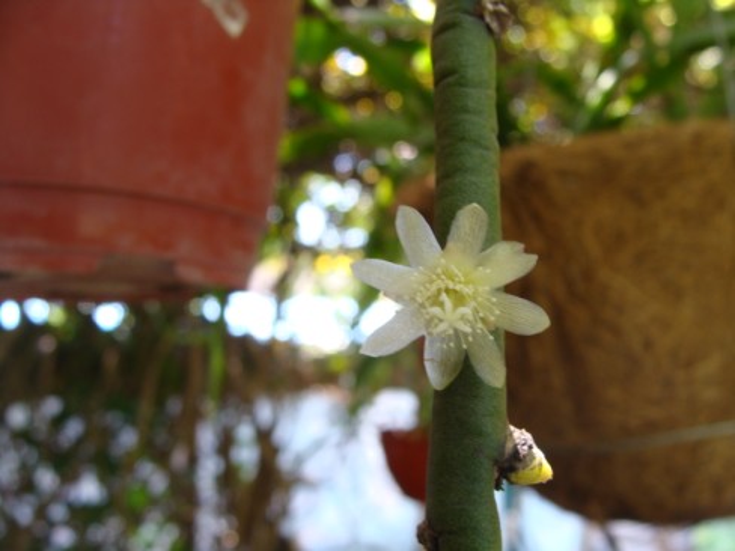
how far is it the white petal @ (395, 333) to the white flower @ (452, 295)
8 mm
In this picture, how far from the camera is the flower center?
141 mm
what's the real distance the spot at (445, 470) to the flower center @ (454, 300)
19 mm
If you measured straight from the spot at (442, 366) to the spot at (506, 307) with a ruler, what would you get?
13 mm
